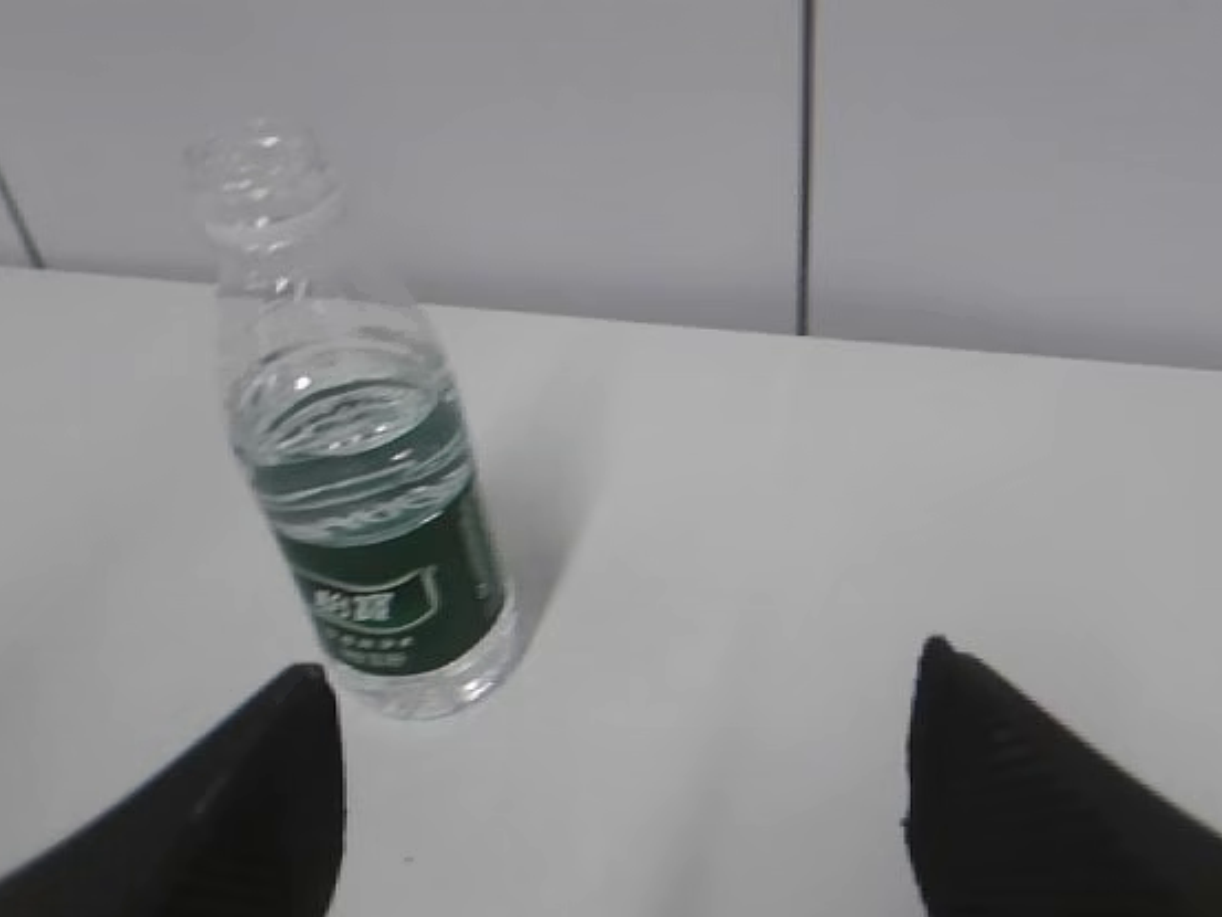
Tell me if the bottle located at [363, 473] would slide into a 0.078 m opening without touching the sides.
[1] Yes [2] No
1
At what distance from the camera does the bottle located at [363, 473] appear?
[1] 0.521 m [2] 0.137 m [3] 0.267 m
3
